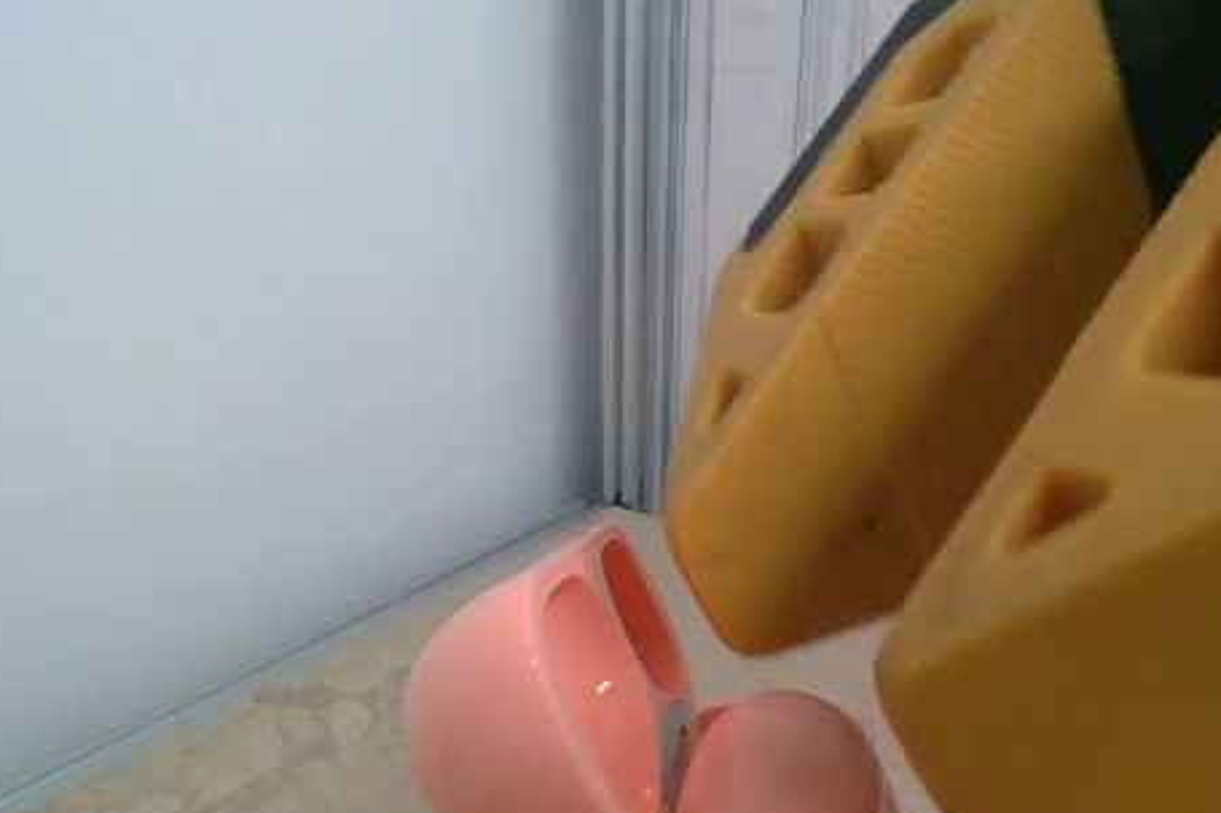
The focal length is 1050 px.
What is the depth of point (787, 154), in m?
0.762
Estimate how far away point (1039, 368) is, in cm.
9.5
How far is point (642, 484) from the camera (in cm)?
90.5
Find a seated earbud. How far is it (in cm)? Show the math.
Position in the image: (779, 808)
Endpoints: (680, 803), (881, 803)
Apparent size = 881 - 680 = 201 px
Physical size ≈ 1.4 cm
Distance from the camera = focal length × physical size / apparent size = 1050 × 1.4 / 201 = 7.3 cm
